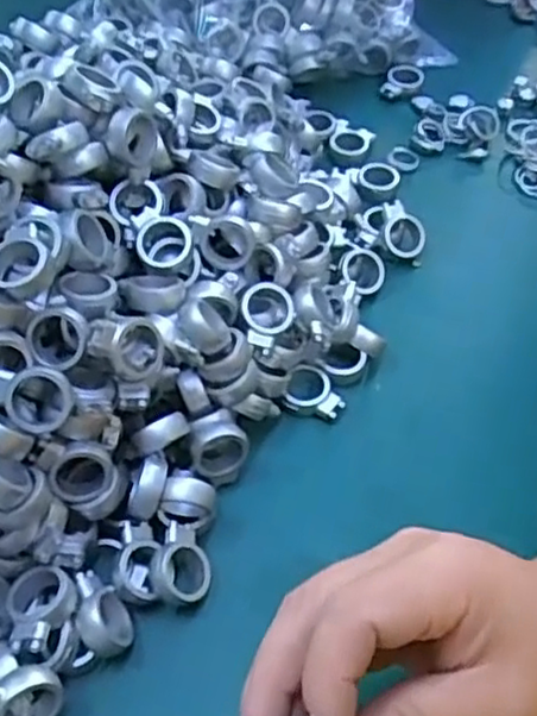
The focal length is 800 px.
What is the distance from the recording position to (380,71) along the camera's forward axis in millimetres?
569

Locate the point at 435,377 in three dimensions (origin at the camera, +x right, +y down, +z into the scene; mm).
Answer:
(87, 10, 417)

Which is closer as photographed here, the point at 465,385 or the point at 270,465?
the point at 270,465

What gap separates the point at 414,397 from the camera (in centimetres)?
40.9

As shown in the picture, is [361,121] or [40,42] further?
[361,121]

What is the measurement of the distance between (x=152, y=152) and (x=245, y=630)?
8.73 inches

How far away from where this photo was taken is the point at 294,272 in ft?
1.321

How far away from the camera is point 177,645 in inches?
12.87

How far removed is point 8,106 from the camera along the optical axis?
1.178 ft

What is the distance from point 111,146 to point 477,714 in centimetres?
27.5

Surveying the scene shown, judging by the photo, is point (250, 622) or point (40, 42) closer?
point (250, 622)

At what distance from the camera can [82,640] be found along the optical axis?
30.7 centimetres

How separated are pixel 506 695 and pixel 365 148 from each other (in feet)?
1.181

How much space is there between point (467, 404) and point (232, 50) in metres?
0.296

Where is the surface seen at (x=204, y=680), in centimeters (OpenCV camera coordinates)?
(-2.6, 13.0, 32.0)

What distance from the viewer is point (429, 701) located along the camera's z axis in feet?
0.794

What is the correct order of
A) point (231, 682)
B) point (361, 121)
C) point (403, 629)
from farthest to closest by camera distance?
point (361, 121)
point (231, 682)
point (403, 629)

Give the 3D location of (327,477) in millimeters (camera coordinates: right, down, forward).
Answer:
(28, 56, 373)

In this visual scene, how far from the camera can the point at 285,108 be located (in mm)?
502

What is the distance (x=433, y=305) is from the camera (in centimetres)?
44.6

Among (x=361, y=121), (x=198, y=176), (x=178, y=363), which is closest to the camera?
(x=178, y=363)

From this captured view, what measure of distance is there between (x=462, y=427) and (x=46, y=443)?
0.674ft

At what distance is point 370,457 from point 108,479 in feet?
0.414
